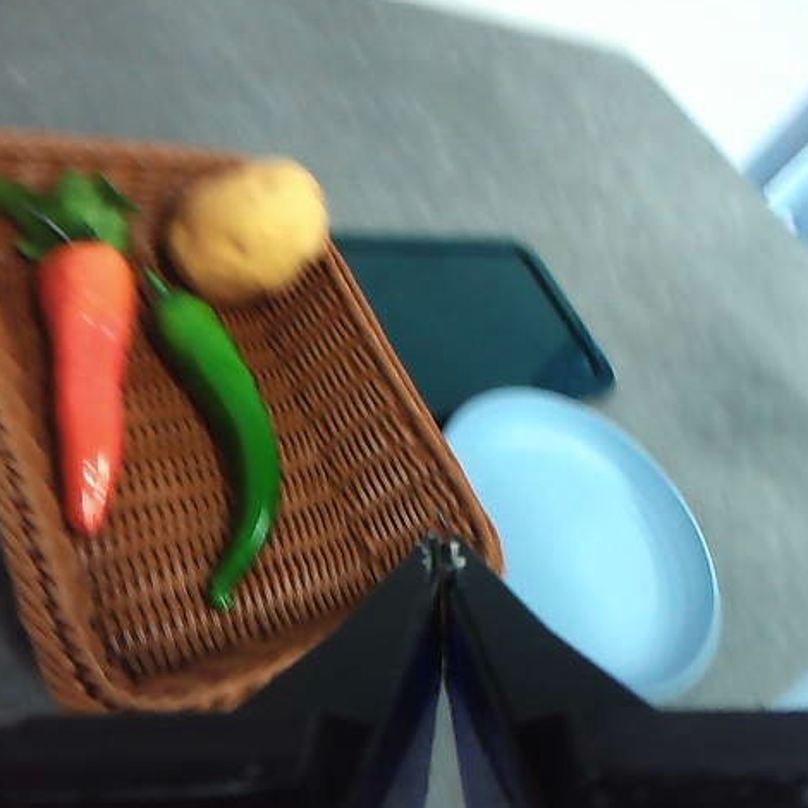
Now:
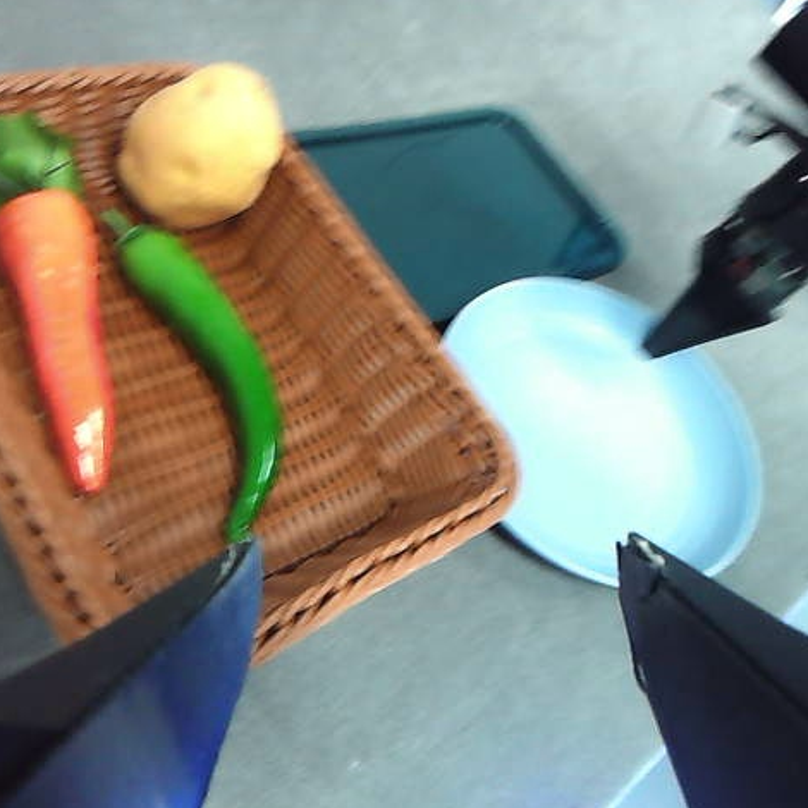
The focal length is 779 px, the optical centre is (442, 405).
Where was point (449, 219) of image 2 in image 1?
[457, 330]
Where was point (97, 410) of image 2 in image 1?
[106, 454]
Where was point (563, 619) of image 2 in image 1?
hidden
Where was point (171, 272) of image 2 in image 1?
[199, 335]
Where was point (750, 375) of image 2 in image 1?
[720, 520]
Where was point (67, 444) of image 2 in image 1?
[73, 482]
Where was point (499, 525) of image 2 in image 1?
hidden
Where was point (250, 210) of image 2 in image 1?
[284, 294]
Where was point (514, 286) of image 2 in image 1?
[511, 400]
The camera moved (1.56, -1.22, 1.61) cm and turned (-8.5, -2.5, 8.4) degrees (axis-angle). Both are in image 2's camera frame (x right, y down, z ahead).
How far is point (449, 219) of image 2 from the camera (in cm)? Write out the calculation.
In image 1: (457, 330)
Lens distortion: small
With the camera's turn undone = (457, 330) rotated by (8.5, 2.5, -8.4) degrees = (472, 207)
Disparity in x = 472 - 449 = 23 px
Pixels from centre = 472 - 442 = 30 px
Depth = (focal length * move right - pixels from centre * move ahead) / disparity = (779 * 1.56 - 30 * 1.61) / 23 = (1215.24 - 48.3) / 23 = 1166.94 / 23 = 50.7 cm
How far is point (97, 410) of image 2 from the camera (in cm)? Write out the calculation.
In image 1: (106, 454)
Lens distortion: small
With the camera's turn undone = (106, 454) rotated by (8.5, 2.5, -8.4) degrees = (149, 384)
Disparity in x = 149 - 97 = 52 px
Pixels from centre = 149 - 442 = -293 px
Depth = (focal length * move right - pixels from centre * move ahead) / disparity = (779 * 1.56 - (-293) * 1.61) / 52 = (1215.24 - (-471.73)) / 52 = 1686.97 / 52 = 32.4 cm
